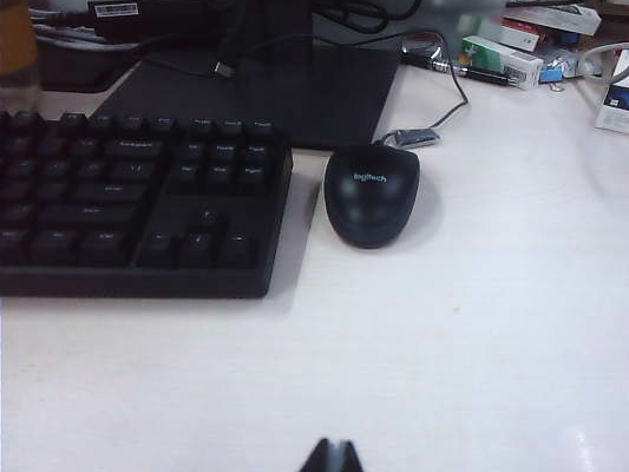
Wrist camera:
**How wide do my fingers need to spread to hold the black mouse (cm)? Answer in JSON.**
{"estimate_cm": 5.8}

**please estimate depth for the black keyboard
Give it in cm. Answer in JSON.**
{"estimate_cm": 29.7}

